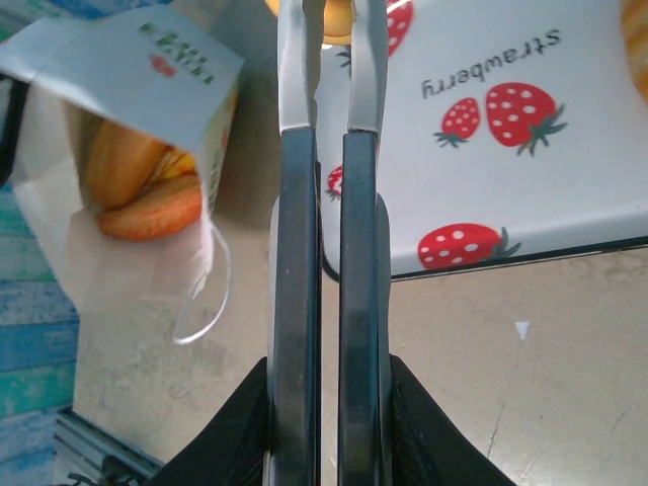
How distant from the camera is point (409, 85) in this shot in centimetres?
36.1

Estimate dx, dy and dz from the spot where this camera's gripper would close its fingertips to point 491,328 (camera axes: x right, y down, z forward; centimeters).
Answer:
(12.7, 3.5, 20.7)

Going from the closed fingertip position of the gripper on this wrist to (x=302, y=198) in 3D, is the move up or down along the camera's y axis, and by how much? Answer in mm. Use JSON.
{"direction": "up", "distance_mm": 41}

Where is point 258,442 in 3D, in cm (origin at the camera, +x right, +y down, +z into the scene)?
(-1.2, 3.6, 7.1)

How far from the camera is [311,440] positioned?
0.07 meters

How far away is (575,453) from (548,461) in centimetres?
1.9

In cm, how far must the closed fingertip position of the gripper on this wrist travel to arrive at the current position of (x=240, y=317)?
39.7

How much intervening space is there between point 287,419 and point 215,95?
0.37 meters

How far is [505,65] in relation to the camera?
31.1cm

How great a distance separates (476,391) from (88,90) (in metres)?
0.36

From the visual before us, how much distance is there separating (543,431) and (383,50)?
29.2cm

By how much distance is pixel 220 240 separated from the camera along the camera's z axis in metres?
0.47

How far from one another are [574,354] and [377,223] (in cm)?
25.8

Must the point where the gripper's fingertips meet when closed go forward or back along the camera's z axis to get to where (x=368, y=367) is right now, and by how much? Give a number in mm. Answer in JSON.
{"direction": "back", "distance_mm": 19}

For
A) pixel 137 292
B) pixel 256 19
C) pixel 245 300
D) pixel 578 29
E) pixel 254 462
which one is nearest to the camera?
pixel 254 462

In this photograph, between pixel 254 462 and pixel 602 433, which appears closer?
pixel 254 462

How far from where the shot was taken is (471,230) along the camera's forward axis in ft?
1.03

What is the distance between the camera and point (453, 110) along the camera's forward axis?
1.097 feet

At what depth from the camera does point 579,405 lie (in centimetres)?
26.4

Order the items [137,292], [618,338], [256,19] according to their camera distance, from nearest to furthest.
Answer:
[618,338], [137,292], [256,19]

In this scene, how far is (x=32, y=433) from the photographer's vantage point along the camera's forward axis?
29.07 inches

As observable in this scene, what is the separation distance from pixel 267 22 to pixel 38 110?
0.986 feet

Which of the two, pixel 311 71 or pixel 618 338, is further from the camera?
pixel 618 338

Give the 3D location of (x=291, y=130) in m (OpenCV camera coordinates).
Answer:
(-0.007, -0.025, 0.089)

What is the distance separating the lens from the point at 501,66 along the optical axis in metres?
0.31

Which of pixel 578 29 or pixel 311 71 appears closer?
pixel 311 71

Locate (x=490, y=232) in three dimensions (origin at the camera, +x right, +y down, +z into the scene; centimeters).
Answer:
(12.9, -0.6, 30.7)
